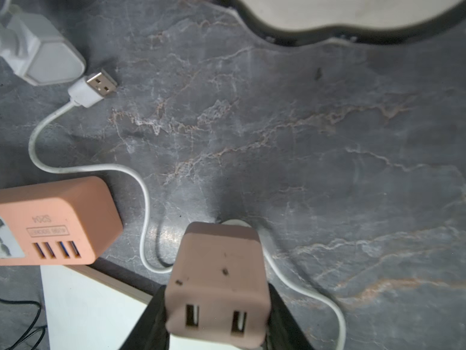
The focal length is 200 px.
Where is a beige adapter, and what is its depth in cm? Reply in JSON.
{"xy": [218, 301], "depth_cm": 7.4}
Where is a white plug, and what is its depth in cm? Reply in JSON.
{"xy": [44, 59], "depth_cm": 10.5}
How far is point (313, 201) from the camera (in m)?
0.116
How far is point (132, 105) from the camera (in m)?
0.130
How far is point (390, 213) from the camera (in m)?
0.107
